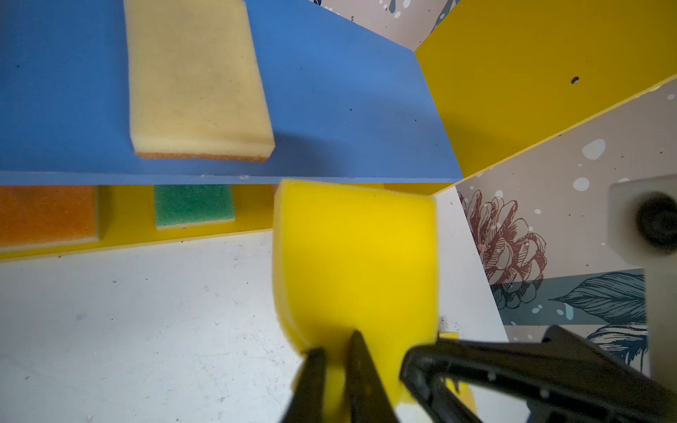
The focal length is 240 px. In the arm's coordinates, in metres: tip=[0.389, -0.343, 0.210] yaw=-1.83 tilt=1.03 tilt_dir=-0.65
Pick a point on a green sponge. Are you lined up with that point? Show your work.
Green sponge: at (194, 204)
Spot straight below the gripper: (335, 343)
Error right in the image: about -0.059 m
Error up in the image: about 0.110 m
Image right, in the arm's axes = (cos(yaw), sin(yaw)) = (cos(-1.83), sin(-1.83)) = (-0.256, -0.967)
Image up, in the arm's axes = (-sin(yaw), cos(yaw)) = (0.967, -0.256)
Move = error right * image right + error up * image up = -0.059 * (-0.256, -0.967) + 0.110 * (0.967, -0.256) = (0.121, 0.029) m
Target = tip + move = (0.389, -0.343) + (0.121, 0.029) = (0.510, -0.314) m
Distance to move = sqrt(0.121^2 + 0.029^2) = 0.124 m
Lined up (within 0.02 m)? 0.124 >= 0.02, so no
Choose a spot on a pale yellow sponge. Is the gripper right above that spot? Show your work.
Pale yellow sponge: at (194, 80)
Spot straight below the gripper: (335, 343)
Error right in the image: about -0.075 m
Error up in the image: about 0.125 m
Image right, in the arm's axes = (cos(yaw), sin(yaw)) = (cos(-1.83), sin(-1.83)) = (-0.256, -0.967)
Image up, in the arm's axes = (-sin(yaw), cos(yaw)) = (0.967, -0.256)
Move = error right * image right + error up * image up = -0.075 * (-0.256, -0.967) + 0.125 * (0.967, -0.256) = (0.140, 0.041) m
Target = tip + move = (0.389, -0.343) + (0.140, 0.041) = (0.529, -0.302) m
Distance to move = sqrt(0.140^2 + 0.041^2) = 0.146 m
Lined up (within 0.02 m)? 0.146 >= 0.02, so no
